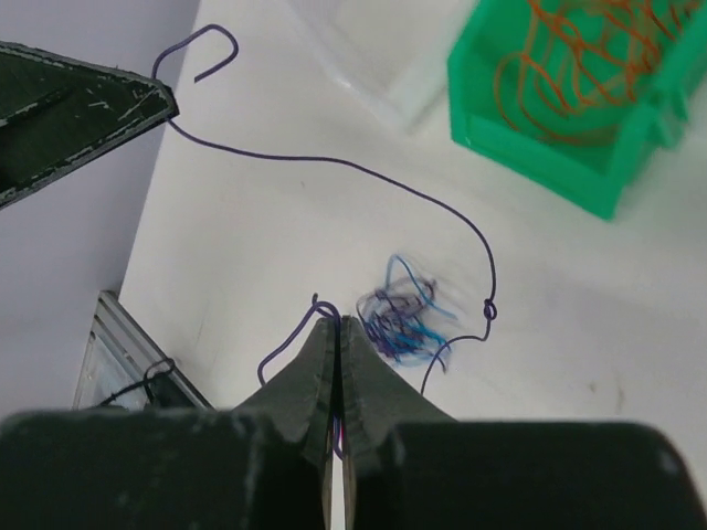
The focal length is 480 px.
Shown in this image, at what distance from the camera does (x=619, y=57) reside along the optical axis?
11.52 inches

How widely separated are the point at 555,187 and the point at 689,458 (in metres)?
0.169

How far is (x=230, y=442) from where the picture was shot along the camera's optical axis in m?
0.031

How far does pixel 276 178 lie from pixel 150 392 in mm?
331

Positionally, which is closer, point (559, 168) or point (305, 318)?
point (559, 168)

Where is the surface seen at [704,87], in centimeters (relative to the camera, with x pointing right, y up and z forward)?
(19.6, 9.9, 26.9)

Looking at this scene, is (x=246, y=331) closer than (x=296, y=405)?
No

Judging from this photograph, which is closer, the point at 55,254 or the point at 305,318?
the point at 305,318

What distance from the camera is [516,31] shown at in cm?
29.1

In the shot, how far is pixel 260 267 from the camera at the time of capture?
496 mm

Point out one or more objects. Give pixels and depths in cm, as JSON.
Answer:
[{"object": "small knot", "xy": [491, 311], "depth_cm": 34.0}]

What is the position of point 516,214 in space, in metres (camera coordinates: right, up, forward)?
(0.111, 0.035, 0.331)

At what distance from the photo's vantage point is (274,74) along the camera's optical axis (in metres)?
0.491

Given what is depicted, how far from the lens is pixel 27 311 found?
66.6 cm

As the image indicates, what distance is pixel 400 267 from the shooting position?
1.271 ft

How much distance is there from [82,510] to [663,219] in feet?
1.050

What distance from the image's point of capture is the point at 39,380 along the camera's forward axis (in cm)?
73.0

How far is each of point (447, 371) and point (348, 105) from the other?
0.245 meters
